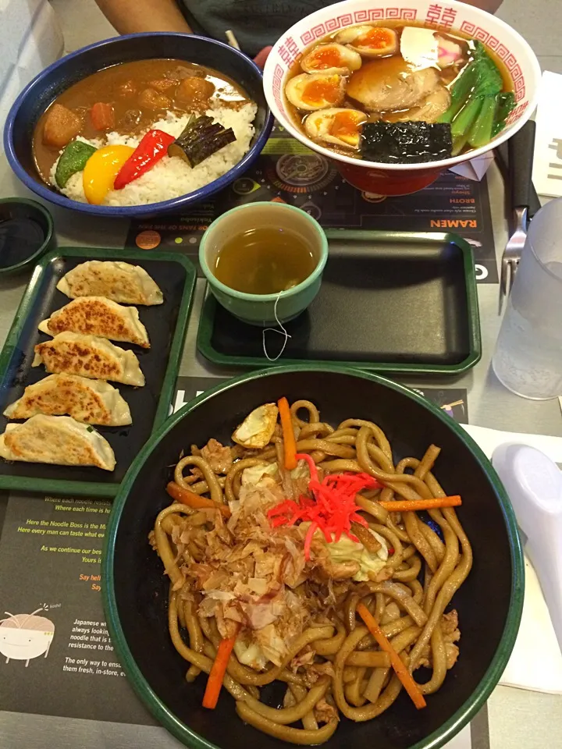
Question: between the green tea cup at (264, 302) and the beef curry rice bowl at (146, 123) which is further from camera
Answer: beef curry rice bowl

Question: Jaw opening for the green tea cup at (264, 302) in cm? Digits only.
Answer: 8.4

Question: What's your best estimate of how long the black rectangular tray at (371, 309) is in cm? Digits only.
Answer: 20.4

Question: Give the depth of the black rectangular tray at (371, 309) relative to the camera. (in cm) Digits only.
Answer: 47.1

